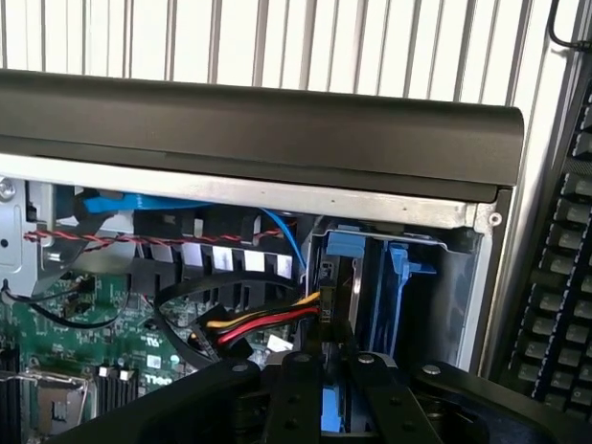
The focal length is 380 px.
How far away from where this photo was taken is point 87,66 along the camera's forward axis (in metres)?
0.34

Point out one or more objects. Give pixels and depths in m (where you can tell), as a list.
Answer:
- disk (332,416)
- black keyboard (566,281): 0.276 m

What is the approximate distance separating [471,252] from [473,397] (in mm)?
81

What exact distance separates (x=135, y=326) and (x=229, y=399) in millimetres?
288

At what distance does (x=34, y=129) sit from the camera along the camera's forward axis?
0.17m

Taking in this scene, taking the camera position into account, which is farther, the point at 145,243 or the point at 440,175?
the point at 145,243

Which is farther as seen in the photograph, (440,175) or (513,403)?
(440,175)

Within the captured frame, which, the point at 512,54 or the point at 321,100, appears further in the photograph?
the point at 512,54

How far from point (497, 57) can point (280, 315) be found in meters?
0.27

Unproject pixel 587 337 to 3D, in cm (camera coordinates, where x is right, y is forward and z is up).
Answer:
(21.8, 27.6, -8.6)

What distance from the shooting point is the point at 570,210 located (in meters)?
0.26

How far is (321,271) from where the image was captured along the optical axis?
174mm

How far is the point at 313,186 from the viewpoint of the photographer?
0.15 metres

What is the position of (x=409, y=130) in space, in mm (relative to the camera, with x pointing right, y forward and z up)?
(43, 142, 35)

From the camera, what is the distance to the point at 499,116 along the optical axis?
141 mm

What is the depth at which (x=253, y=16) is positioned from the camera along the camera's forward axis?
0.32 meters

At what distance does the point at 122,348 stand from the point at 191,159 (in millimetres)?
269

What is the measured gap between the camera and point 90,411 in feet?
1.19
